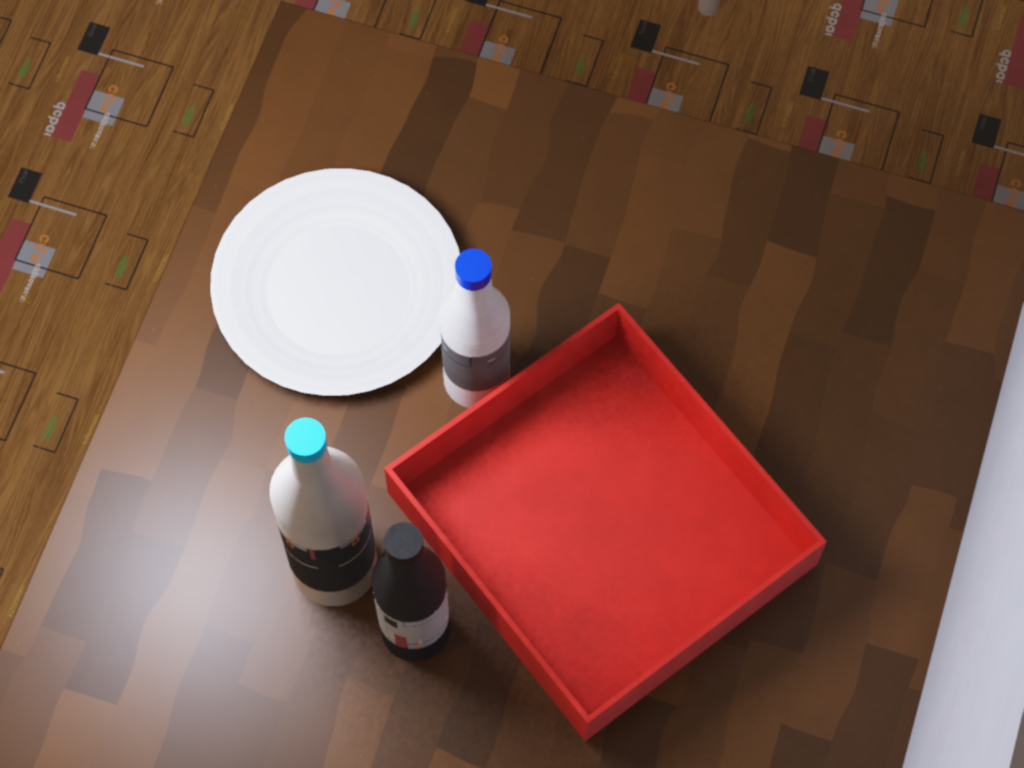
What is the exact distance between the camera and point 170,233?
280.6 cm

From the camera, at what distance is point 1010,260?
6.691 ft

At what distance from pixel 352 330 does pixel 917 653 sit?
581 mm

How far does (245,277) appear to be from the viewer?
2.019 metres

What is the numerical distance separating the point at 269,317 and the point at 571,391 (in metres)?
0.285

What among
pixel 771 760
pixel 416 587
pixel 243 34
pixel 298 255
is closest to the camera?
pixel 416 587

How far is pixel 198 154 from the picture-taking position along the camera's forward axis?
285.1 cm

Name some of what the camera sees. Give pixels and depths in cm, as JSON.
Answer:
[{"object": "bottle", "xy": [323, 517], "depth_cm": 172.3}]

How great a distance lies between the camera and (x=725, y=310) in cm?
201.9

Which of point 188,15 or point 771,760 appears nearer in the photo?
point 771,760

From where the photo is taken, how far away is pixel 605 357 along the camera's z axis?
1.997m

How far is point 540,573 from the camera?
1916 mm

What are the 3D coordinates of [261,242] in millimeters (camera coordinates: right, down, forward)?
(-232, -131, 2034)

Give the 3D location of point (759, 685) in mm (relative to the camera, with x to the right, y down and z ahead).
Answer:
(212, 258, 1879)

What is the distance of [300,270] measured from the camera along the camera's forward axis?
6.661 ft

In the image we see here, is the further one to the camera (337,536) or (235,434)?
(235,434)

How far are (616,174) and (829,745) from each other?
1.885 ft

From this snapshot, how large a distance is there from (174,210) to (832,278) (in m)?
1.081
